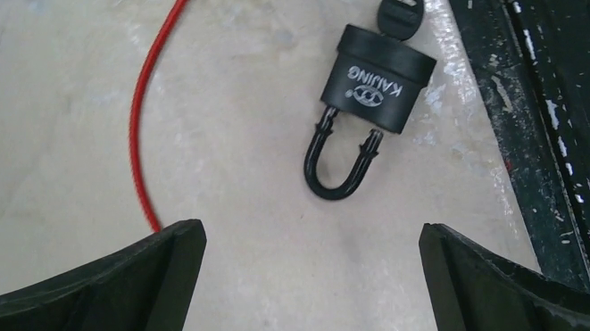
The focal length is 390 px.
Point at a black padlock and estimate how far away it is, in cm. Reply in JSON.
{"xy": [382, 70], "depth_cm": 21.9}
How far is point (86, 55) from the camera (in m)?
0.25
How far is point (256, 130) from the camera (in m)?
0.25
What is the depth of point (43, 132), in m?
0.26
